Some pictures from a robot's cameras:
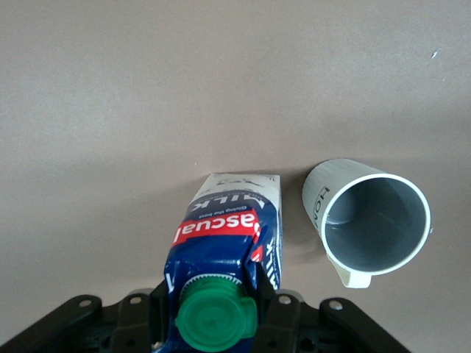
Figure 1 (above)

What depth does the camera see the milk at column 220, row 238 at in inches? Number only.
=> 5.4
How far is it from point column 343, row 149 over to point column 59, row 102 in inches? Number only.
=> 12.0
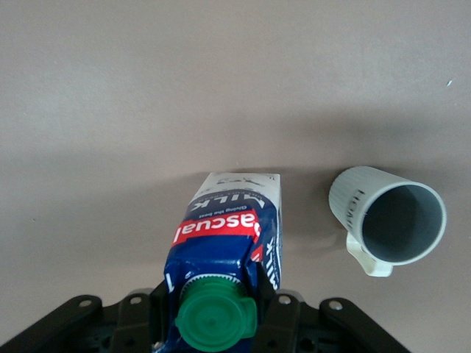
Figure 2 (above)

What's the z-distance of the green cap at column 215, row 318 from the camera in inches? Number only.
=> 4.7
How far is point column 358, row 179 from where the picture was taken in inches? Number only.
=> 12.0
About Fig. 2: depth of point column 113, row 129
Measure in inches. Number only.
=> 13.3
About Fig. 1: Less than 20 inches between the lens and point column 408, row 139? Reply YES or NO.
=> YES.
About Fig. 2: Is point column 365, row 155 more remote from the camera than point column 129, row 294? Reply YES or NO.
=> YES.
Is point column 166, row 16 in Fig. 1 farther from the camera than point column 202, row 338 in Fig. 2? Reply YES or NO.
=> YES.
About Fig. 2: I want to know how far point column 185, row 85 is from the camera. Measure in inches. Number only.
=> 12.9
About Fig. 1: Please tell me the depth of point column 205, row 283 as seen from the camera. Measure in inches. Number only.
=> 4.8
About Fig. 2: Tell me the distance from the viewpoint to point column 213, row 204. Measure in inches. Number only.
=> 6.7
